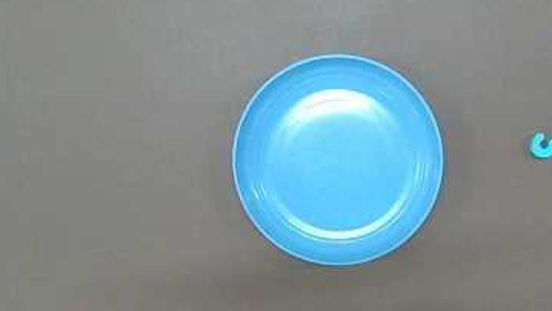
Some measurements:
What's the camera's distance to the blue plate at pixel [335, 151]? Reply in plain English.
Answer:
The blue plate at pixel [335, 151] sits 0.577 m from the camera.
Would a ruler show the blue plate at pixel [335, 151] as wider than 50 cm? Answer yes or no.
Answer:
No
